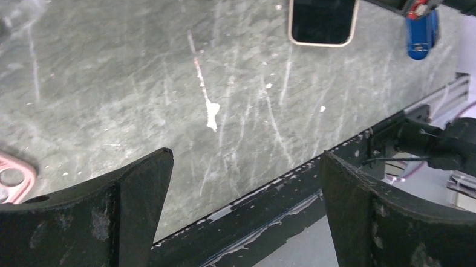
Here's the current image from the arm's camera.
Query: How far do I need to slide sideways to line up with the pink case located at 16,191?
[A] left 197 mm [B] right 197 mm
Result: A
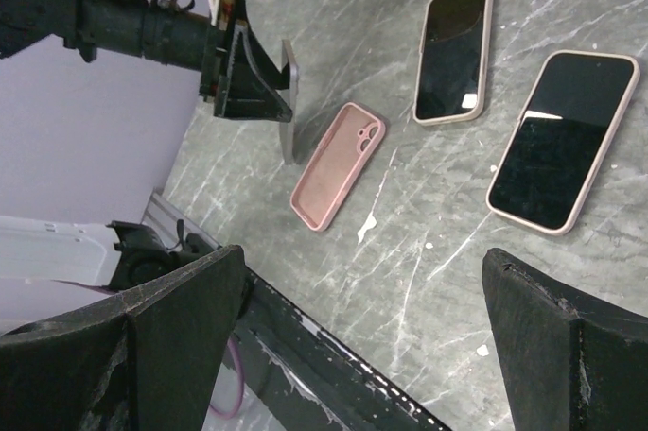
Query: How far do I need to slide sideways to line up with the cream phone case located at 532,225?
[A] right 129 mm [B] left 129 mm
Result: A
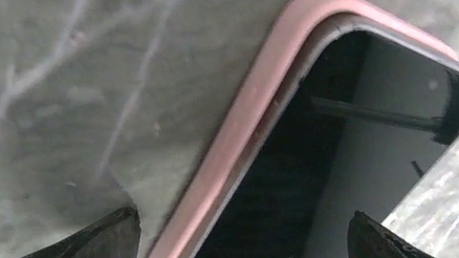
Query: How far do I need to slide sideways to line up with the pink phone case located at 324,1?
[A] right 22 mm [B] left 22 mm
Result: A
